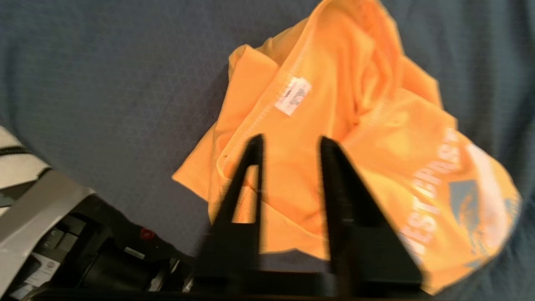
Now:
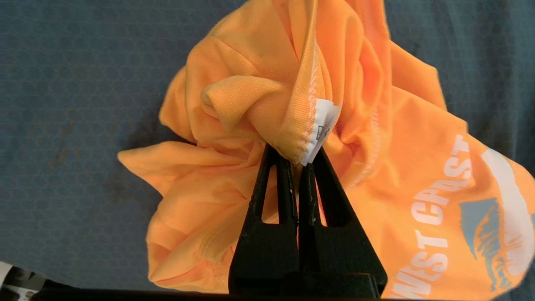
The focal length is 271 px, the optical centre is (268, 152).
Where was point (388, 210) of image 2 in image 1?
[396, 174]
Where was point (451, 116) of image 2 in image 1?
[444, 114]
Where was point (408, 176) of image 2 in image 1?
[413, 150]
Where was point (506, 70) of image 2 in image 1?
[489, 92]
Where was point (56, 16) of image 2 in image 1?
[188, 15]
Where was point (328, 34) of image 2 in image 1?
[368, 43]
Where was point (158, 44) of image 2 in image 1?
[250, 41]
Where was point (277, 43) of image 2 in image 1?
[336, 44]
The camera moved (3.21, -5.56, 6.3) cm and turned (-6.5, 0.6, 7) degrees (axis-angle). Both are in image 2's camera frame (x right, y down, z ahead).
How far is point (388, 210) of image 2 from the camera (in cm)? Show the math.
Match in image 1: (396, 174)
Lens distortion: small
Without the rotation = (396, 174) rotated by (6.5, -0.6, -7) degrees = (392, 128)
Shift in y = 128 - 210 = -82 px
Pixels from centre = 128 - 152 = -24 px
Depth = (focal length * move down - pixels from centre * move ahead) / shift = (271 * (-5.56) - (-24) * 6.3) / (-82) = (-1506.76 - (-151.2)) / (-82) = -1355.56 / (-82) = 16.5 cm
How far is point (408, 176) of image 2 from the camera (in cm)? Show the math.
Match in image 1: (413, 150)
Lens distortion: small
Without the rotation = (413, 150) rotated by (6.5, -0.6, -7) degrees = (408, 102)
Shift in y = 102 - 176 = -74 px
Pixels from centre = 102 - 152 = -50 px
Depth = (focal length * move down - pixels from centre * move ahead) / shift = (271 * (-5.56) - (-50) * 6.3) / (-74) = (-1506.76 - (-315)) / (-74) = -1191.76 / (-74) = 16.1 cm
